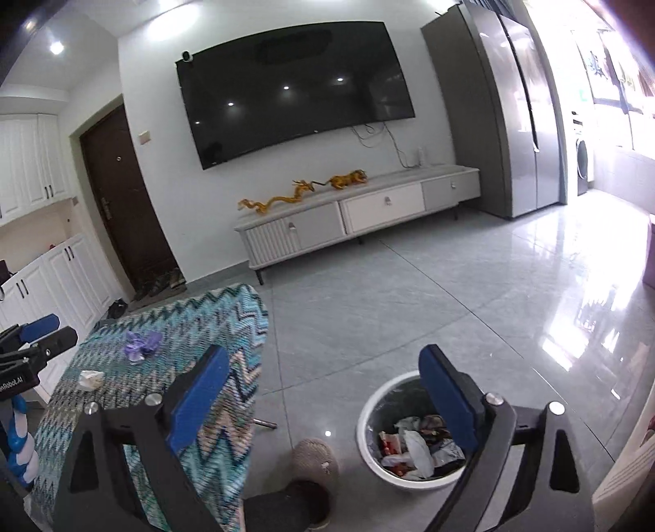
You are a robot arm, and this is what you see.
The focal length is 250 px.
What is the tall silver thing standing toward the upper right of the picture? It is a refrigerator with two tall doors.
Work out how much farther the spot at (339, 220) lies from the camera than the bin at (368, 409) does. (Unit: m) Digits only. 1.09
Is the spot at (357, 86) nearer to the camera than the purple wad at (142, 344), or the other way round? purple wad at (142, 344)
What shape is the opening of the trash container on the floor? Its opening is round.
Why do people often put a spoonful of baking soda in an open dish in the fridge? It helps absorb unpleasant smells.
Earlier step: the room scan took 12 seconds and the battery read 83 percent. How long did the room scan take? 12 seconds
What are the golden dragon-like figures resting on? They are resting on top of the long, low cabinet against the wall.
